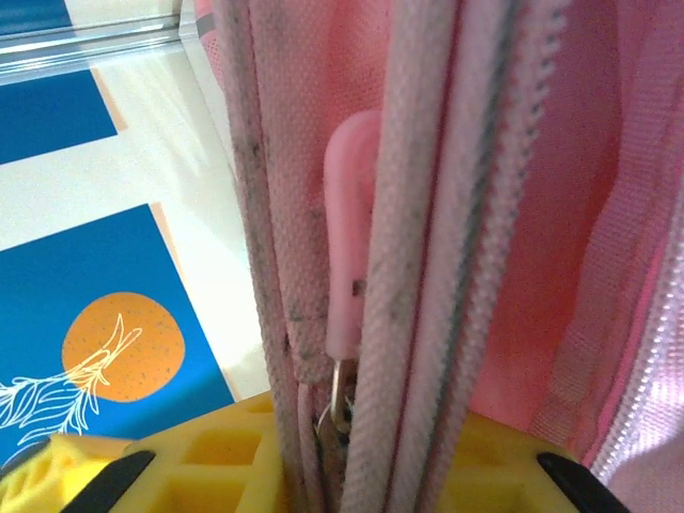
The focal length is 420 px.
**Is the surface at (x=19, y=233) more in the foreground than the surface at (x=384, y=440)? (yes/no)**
No.

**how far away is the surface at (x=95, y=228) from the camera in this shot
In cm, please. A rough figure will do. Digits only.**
61

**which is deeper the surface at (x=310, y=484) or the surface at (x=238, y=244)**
surface at (x=238, y=244)

